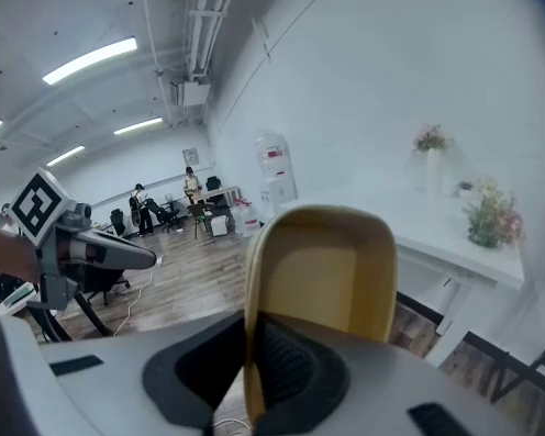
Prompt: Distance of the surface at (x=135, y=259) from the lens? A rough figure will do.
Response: about 16 cm

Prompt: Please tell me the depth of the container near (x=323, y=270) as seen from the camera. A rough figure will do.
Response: about 14 cm

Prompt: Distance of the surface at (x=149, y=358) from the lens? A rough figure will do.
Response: about 4 cm

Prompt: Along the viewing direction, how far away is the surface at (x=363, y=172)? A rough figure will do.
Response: about 100 cm

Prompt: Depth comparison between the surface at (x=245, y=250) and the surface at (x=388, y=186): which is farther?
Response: the surface at (x=245, y=250)

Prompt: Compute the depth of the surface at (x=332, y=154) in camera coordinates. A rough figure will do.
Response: about 118 cm

